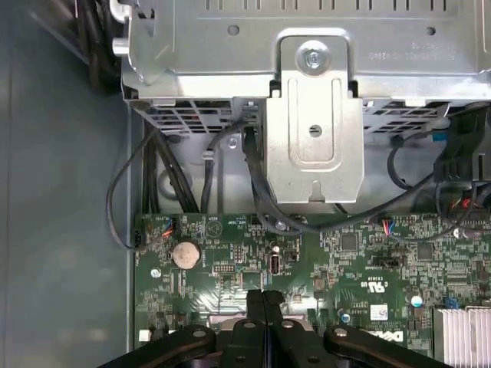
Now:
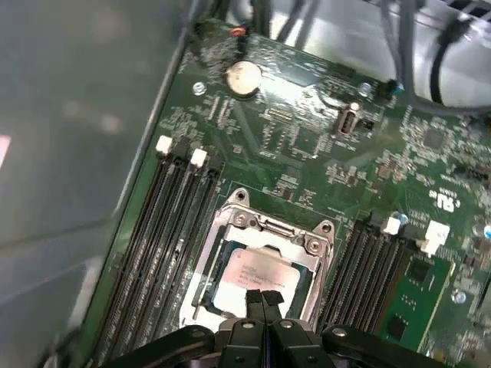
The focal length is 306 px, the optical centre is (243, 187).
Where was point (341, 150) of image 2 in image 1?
[280, 278]
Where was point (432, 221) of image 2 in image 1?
[371, 305]
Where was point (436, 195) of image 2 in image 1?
[367, 283]
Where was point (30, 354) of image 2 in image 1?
out of view
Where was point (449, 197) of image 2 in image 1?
[378, 281]
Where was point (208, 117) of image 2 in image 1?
[170, 291]
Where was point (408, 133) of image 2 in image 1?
[327, 245]
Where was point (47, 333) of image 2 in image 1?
out of view
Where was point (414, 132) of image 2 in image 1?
[331, 242]
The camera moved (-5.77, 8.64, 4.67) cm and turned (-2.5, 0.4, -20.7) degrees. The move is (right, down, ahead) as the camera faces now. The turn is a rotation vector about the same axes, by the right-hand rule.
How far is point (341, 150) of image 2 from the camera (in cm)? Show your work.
In image 1: (280, 278)
Lens distortion: small
With the camera's turn undone = (280, 278) rotated by (2.5, -0.4, 20.7) degrees = (246, 271)
Parallax in y = 271 - 150 = 121 px
Pixels from centre = 271 - 187 = 84 px
Depth = (focal length * move down - pixels from centre * move ahead) / parallax = (306 * 8.64 - 84 * 4.67) / 121 = (2643.84 - 392.28) / 121 = 2251.56 / 121 = 18.6 cm
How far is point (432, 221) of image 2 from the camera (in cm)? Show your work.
In image 1: (371, 305)
Lens distortion: small
With the camera's turn undone = (371, 305) rotated by (2.5, -0.4, 20.7) degrees = (320, 326)
Parallax in x = 320 - 432 = -112 px
Pixels from centre = 320 - 243 = 77 px
Depth = (focal length * move right - pixels from centre * move ahead) / parallax = (306 * (-5.77) - 77 * 4.67) / (-112) = (-1765.62 - 359.59) / (-112) = -2125.21 / (-112) = 19.0 cm
